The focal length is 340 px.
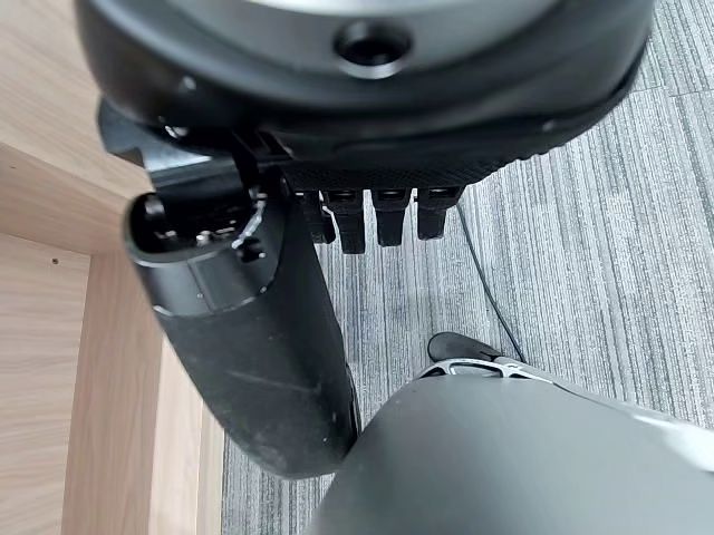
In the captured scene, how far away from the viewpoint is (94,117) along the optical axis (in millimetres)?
369

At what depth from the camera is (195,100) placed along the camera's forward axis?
4.8 centimetres

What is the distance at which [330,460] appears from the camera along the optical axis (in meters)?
0.096

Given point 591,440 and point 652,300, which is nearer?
point 591,440

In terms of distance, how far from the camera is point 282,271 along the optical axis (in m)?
0.064

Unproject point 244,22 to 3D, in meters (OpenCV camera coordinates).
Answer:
(-0.014, -0.032, 0.042)

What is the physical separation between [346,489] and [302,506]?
25.11 inches

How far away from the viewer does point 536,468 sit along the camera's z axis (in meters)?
0.095

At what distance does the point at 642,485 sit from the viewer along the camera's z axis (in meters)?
0.093

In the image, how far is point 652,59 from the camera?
582 millimetres

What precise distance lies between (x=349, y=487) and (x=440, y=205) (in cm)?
9.4

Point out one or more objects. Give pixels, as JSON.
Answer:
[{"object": "grey carpet", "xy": [580, 246]}]

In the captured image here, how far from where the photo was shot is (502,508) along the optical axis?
8.2 centimetres

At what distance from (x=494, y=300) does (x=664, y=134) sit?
39.0 cm

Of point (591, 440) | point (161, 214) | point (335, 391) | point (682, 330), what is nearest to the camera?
point (161, 214)

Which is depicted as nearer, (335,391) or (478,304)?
(335,391)

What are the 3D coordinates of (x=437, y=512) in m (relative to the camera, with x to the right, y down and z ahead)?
(0.020, 0.058, 0.084)

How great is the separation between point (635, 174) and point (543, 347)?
326 millimetres
